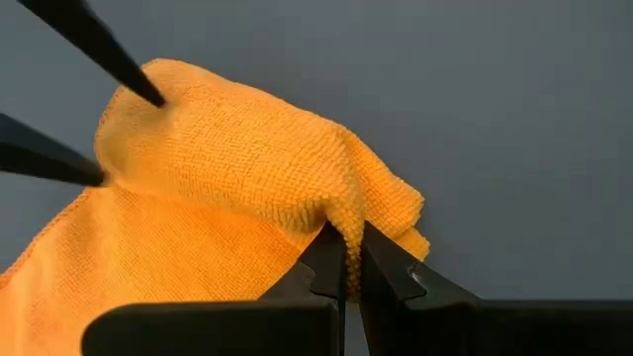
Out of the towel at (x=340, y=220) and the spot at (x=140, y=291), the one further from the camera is the spot at (x=140, y=291).
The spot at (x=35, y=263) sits 0.16 m from the camera.
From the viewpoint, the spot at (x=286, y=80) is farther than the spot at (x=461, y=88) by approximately 0.03 m.
